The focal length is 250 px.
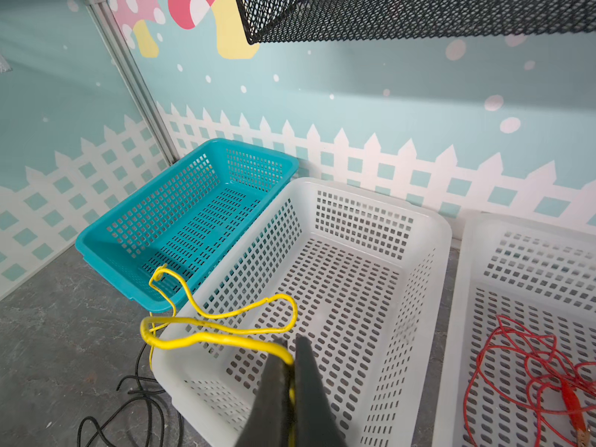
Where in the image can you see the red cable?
[536, 363]

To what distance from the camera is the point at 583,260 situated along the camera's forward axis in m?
0.328

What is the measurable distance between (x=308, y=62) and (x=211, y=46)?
0.219m

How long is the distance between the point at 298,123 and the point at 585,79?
1.279 ft

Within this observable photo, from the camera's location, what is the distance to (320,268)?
0.445 meters

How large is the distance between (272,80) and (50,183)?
55.6 centimetres

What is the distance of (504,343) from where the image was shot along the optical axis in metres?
0.346

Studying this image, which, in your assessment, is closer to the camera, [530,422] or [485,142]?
[530,422]

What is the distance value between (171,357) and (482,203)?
50.3 centimetres

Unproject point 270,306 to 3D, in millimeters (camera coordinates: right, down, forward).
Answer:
(-45, 124, 409)

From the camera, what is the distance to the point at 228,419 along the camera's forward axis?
0.817 ft

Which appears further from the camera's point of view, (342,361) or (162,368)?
(342,361)

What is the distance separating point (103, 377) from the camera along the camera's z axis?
0.372 metres

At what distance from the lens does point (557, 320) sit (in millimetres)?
356

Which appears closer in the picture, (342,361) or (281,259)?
(342,361)

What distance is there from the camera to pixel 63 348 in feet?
1.332

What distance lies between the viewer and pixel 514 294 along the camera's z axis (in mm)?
383

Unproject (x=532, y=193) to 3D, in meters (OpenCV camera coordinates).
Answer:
(0.348, -0.043, 0.381)
